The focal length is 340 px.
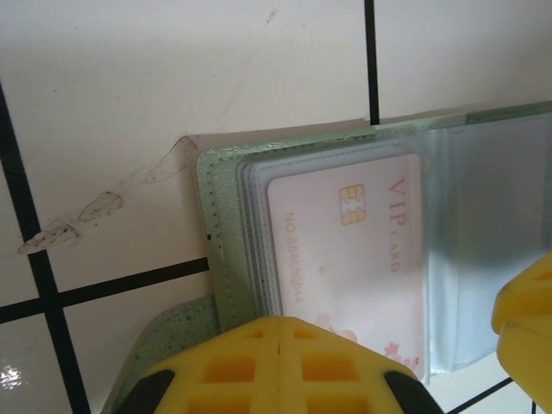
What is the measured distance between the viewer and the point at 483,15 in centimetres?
12.3

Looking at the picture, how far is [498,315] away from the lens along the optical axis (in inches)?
3.95

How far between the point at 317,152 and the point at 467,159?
63 mm

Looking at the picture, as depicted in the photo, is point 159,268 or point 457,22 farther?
point 457,22

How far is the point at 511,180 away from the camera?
136 millimetres

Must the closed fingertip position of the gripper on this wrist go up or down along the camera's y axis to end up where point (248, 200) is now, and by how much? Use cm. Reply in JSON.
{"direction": "up", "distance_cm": 3.6}

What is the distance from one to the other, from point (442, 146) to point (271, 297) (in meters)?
0.079

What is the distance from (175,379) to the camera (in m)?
0.062

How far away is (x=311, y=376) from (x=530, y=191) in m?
0.131

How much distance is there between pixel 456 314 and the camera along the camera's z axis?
13.5 centimetres

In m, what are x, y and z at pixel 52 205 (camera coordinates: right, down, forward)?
(-0.051, -0.001, 0.078)

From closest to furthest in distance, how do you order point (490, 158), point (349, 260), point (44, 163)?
1. point (44, 163)
2. point (349, 260)
3. point (490, 158)

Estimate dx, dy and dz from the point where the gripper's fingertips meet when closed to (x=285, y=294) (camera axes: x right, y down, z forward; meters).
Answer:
(0.002, -0.009, 0.007)

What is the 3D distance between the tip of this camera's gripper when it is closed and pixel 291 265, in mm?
19

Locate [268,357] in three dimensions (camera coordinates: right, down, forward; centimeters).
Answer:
(-0.1, 3.0, 7.0)

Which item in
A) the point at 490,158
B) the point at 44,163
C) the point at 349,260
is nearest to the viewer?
the point at 44,163

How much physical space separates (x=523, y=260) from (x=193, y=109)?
0.150 m

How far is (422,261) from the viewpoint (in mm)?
121

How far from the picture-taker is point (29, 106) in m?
0.073

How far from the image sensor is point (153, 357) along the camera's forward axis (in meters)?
0.093

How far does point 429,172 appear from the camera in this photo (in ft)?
0.383

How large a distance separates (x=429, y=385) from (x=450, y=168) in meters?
0.093

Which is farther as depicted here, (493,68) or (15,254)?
(493,68)

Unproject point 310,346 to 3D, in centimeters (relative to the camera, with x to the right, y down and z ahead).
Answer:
(0.8, 3.0, 7.4)

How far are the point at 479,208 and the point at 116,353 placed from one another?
13.2 cm

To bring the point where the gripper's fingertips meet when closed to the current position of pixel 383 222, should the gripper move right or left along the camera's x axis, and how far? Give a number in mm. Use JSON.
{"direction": "right", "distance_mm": 34}

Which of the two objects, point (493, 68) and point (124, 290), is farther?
point (493, 68)
